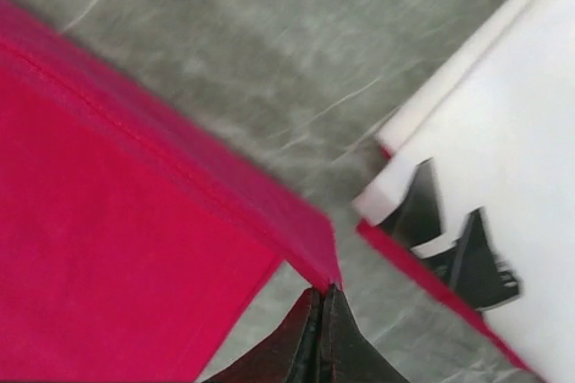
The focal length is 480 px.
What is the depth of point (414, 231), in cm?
22.2
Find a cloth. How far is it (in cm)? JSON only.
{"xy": [554, 139], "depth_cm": 22.0}
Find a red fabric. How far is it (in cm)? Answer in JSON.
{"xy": [375, 237], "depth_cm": 25.2}
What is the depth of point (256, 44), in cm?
22.1
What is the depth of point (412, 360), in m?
0.311
